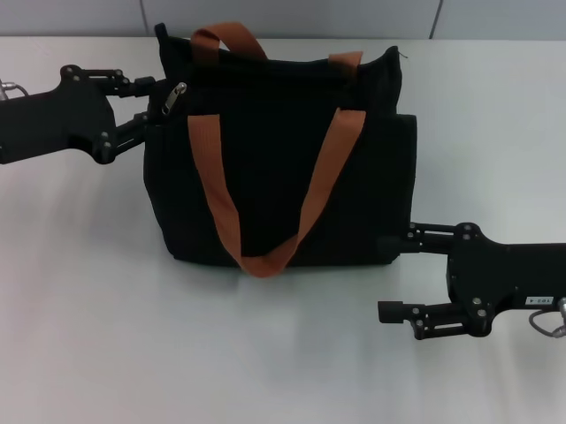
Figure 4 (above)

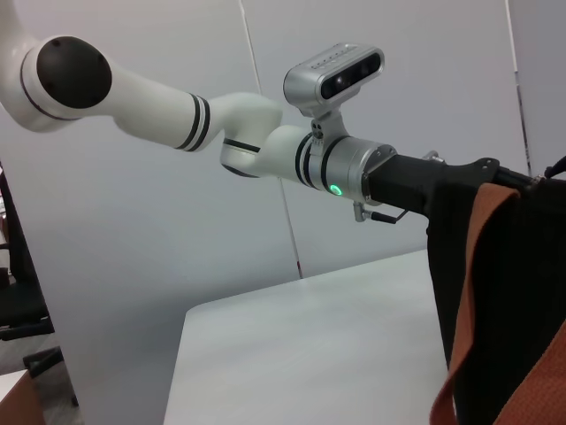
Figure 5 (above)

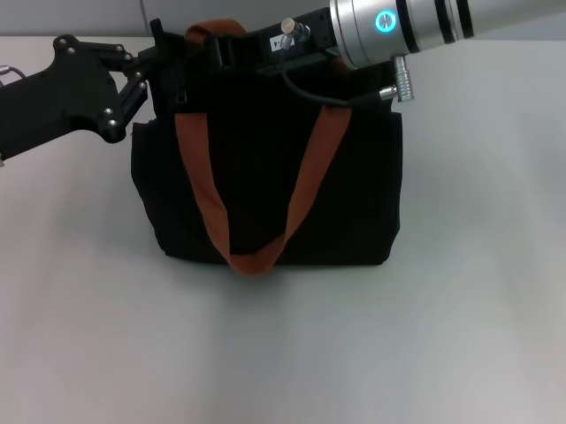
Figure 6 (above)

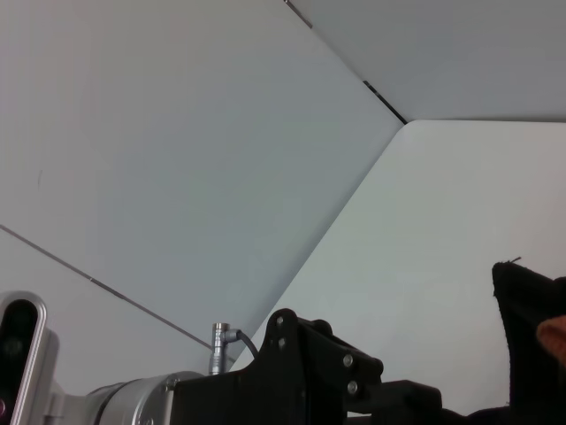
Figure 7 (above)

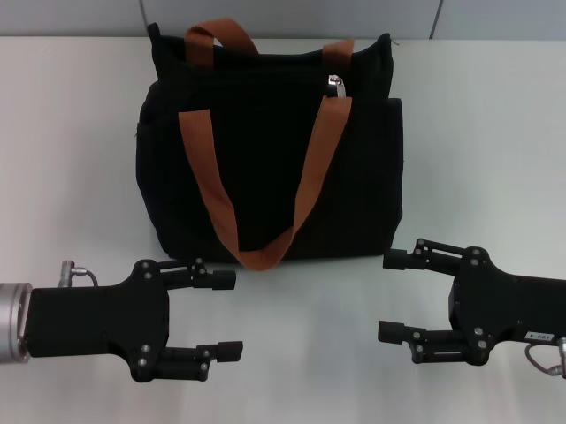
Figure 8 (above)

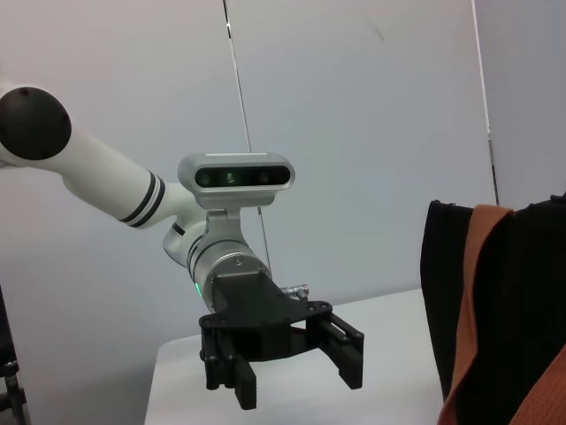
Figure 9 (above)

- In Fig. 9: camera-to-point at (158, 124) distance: 816 millimetres
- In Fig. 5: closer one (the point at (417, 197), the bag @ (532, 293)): the bag @ (532, 293)
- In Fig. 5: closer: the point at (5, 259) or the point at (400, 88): the point at (400, 88)
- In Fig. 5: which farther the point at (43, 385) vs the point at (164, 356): the point at (43, 385)
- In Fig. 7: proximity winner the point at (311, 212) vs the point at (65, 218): the point at (65, 218)
